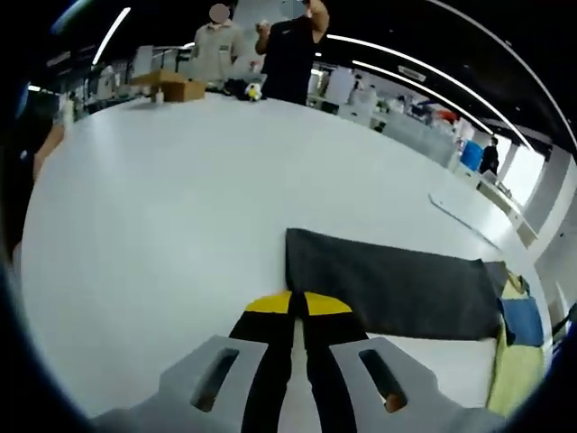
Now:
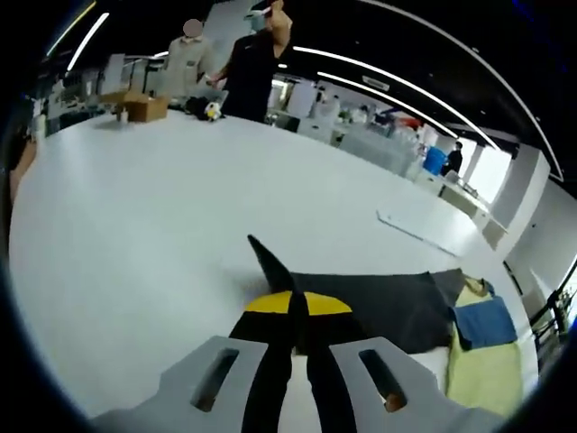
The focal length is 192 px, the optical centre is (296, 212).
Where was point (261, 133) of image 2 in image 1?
[303, 115]
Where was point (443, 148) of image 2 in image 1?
[479, 142]
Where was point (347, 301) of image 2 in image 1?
[412, 280]
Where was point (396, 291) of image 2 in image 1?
[453, 274]
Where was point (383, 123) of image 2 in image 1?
[420, 114]
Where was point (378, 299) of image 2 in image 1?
[439, 280]
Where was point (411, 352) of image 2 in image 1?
[466, 338]
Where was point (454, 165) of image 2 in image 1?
[490, 162]
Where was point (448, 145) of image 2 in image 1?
[484, 140]
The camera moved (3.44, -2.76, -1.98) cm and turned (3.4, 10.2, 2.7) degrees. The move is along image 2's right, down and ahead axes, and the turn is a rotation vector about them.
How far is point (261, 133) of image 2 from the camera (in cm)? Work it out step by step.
In image 1: (303, 115)
Lens distortion: too large to triangulate
Depth ≈ 79.5 cm
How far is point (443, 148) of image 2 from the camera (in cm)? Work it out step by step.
In image 1: (479, 142)
Lens distortion: too large to triangulate
Depth ≈ 470.5 cm
